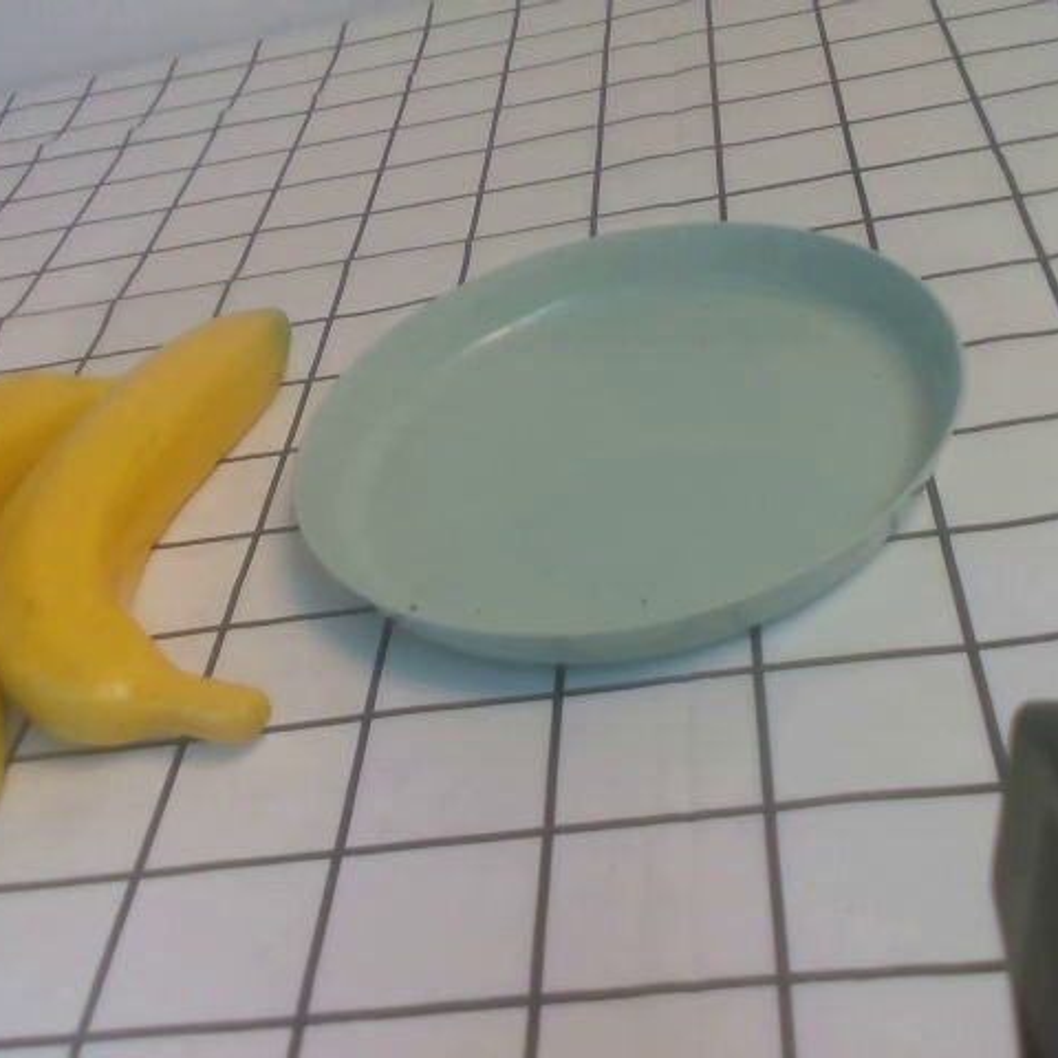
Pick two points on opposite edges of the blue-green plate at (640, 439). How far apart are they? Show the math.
Actual span ~ 19.4 cm
Edge pixels: (298, 512), (959, 380)
Span in pixels = sqrt((959 - 298)**2 + (512 - 380)**2) = 674 px
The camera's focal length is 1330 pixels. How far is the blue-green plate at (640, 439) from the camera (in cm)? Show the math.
Distance = focal length * actual span / span in pixels = 1330 * 19.4 / 674 = 38.3 cm
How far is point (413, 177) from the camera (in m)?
0.596
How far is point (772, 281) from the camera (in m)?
0.451
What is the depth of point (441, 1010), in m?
0.278
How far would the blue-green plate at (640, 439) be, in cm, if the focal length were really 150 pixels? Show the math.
Distance = focal length * actual span / span in pixels = 150 * 19.4 / 674 = 4.3 cm
